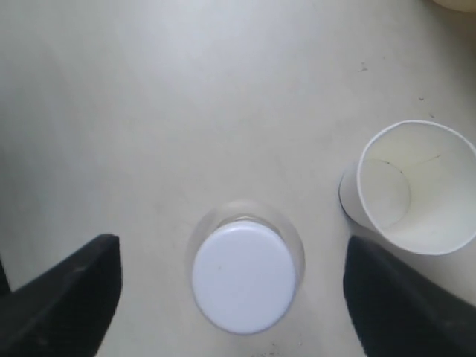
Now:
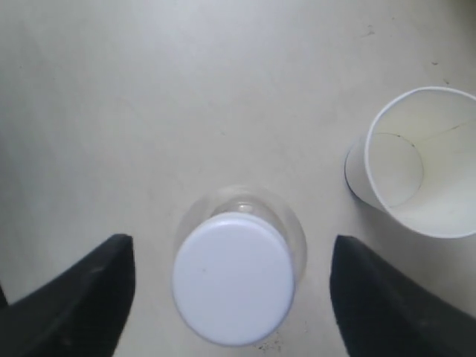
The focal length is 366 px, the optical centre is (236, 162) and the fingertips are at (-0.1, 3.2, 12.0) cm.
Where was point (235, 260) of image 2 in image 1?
[245, 261]
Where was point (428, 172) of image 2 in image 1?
[414, 197]
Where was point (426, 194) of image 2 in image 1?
[414, 217]
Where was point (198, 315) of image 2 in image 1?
[214, 307]
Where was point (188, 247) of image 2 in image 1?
[205, 249]
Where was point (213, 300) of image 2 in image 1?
[227, 294]
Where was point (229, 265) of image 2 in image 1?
[240, 265]
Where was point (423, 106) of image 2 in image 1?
[409, 137]
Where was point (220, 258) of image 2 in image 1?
[232, 258]
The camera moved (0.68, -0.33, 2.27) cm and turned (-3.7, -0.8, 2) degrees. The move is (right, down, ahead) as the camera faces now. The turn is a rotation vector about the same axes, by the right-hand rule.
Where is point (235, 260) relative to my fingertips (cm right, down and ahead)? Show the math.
Match in image 1: (245, 261)
Lens distortion: small
With the camera's turn undone = (245, 261) rotated by (3.7, 0.8, -2) degrees = (253, 236)
Parallax in y = 236 − 260 = -24 px
Pixels from centre = 236 − 162 = 74 px
Depth = (focal length × move down − pixels from centre × move ahead) / parallax = (366 × (-0.33) − 74 × 2.27) / (-24) = (-120.78 − 167.98) / (-24) = -288.76 / (-24) = 12.0 cm
Right of the camera = (x − centre x) × depth / focal length = (235 − 236) × 12.0 / 366 = 0.0 cm
Down from the camera = (y − centre y) × depth / focal length = (260 − 162) × 12.0 / 366 = 3.2 cm
From the fingertips = (right, down, depth) − fingertips = (0.0, 3.2, 12.0) − (-0.1, 3.2, 12.0) = (0.1, 0.0, 0.0) cm
If I closed now, would that point be between the fingertips? yes
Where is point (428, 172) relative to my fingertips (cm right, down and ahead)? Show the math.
Match in image 1: (414, 197)
Lens distortion: small
With the camera's turn undone = (414, 197) rotated by (3.7, 0.8, -2) degrees = (420, 167)
Parallax in x = 420 − 428 = -8 px, too small to triangulate
Estimated depth ≈ 25.7 cm
Right of the camera ≈ 13.3 cm
Down from the camera ≈ 0.7 cm
From the fingertips = (right, down, depth) − fingertips = (13.3, 0.7, 25.7) − (-0.1, 3.2, 12.0) = (13.4, -2.5, 13.7) cm
If I closed now, would that point be between the fingertips? no
